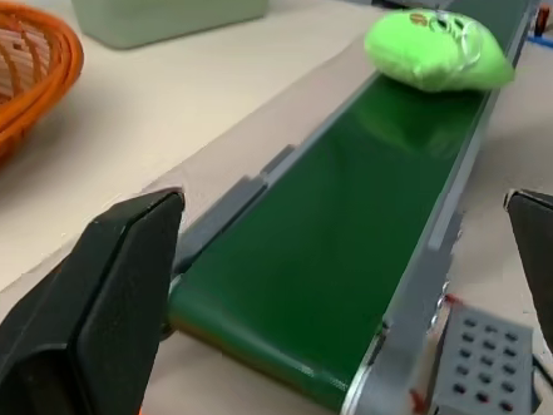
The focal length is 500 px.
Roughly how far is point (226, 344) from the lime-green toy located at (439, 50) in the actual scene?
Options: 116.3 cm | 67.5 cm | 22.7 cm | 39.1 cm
22.7 cm
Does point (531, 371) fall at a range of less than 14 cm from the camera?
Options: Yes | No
No
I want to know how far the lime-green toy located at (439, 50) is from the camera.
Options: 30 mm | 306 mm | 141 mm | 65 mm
306 mm
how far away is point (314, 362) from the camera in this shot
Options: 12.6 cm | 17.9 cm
17.9 cm
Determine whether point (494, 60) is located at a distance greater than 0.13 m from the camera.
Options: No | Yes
Yes
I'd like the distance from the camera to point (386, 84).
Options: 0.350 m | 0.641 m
0.350 m
